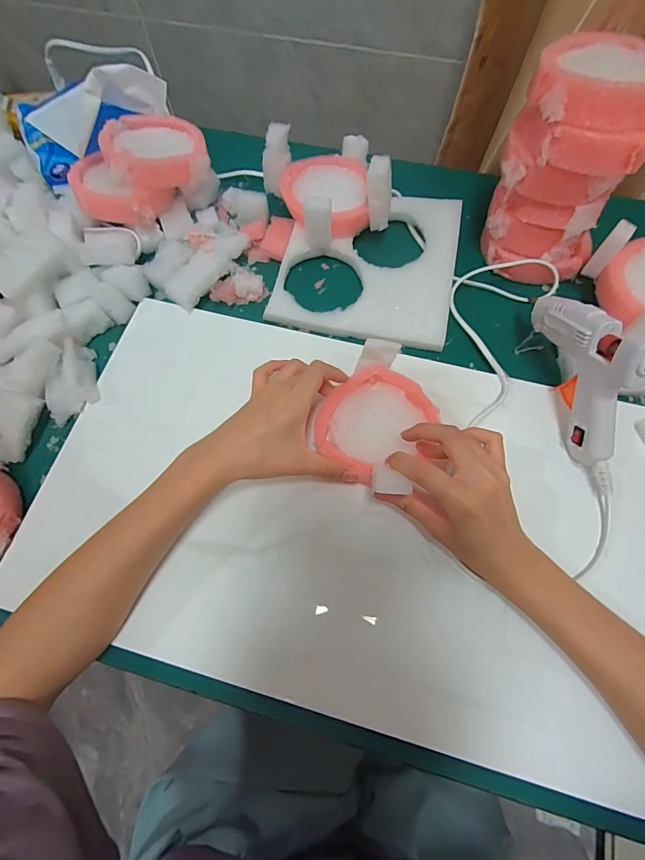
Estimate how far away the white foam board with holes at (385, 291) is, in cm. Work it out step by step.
Endpoints: (276, 277), (453, 276)
True span ~ 18.5 cm
Apparent span = sqrt((453 - 276)**2 + (277 - 276)**2) = 177 px
Focal length ~ 400 px
Distance from the camera = focal length * true span / apparent span = 400 * 18.5 / 177 = 41.8 cm
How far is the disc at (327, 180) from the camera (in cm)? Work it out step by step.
Endpoints: (264, 185), (392, 185)
True span ~ 13.4 cm
Apparent span = 392 - 264 = 128 px
Distance from the camera = focal length * true span / apparent span = 400 * 13.4 / 128 = 41.9 cm
